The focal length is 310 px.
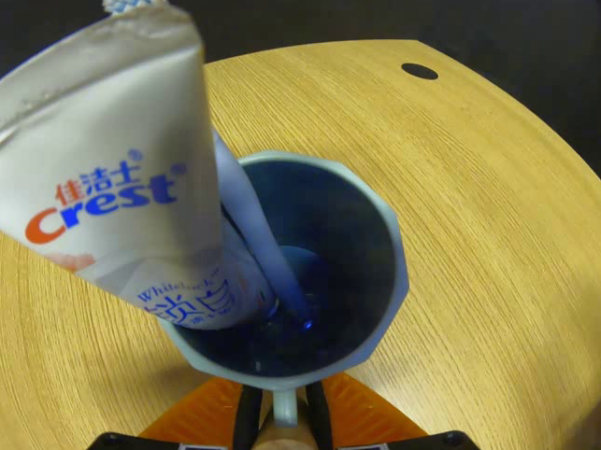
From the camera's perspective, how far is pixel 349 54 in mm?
358

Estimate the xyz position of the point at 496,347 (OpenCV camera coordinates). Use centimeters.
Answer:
(14.8, 9.8, 16.9)

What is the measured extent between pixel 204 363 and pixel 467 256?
210 mm

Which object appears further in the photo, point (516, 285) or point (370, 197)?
point (516, 285)

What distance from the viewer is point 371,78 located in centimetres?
33.1

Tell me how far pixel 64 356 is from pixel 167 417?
170 millimetres

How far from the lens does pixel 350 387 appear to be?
0.10 m

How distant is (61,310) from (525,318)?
1.277 ft

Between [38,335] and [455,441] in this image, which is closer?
[455,441]

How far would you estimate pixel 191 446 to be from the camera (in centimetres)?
6.1

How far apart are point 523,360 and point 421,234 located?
15.0 centimetres

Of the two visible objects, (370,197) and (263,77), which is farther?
(263,77)

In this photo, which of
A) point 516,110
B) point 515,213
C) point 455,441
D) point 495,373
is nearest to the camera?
point 455,441

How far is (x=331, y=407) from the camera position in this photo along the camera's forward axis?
0.09 metres

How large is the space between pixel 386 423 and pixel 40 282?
29.0cm

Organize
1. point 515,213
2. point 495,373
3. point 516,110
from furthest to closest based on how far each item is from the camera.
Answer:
point 516,110
point 515,213
point 495,373

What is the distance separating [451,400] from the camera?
0.493ft

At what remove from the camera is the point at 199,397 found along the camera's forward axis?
0.09 m

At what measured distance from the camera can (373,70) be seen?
0.34 m

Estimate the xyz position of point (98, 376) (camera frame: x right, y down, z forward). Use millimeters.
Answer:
(-151, 127, 159)

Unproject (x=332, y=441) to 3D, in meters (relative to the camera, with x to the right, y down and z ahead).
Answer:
(0.011, 0.075, 0.069)

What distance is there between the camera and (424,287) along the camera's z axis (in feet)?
0.64

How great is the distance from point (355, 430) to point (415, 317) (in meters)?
0.12
